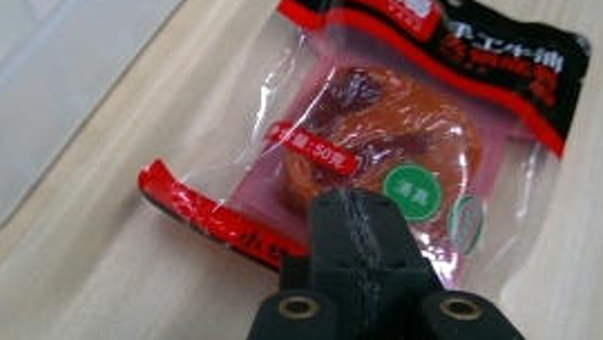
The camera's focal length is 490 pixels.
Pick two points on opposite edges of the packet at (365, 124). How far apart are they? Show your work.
True size ≈ 11.4 cm
Opposite edges: (246, 71), (539, 202)
Apparent size = √((539 − 246)² + (202 − 71)²) = 321 px
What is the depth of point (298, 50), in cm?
18.5
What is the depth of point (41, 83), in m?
0.120
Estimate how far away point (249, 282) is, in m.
0.145
